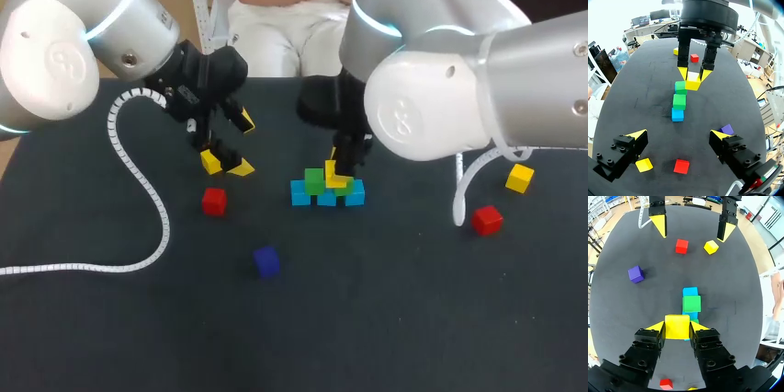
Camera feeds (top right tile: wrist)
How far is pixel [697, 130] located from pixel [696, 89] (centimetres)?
It's about 11.4 cm.
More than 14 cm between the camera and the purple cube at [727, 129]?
Yes
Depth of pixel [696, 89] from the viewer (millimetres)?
I'd estimate 201 mm.
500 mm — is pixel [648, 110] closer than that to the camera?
Yes
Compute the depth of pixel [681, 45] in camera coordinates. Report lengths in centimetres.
13.3 cm, roughly.
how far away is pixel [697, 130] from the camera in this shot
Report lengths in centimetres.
22.5 cm, roughly.
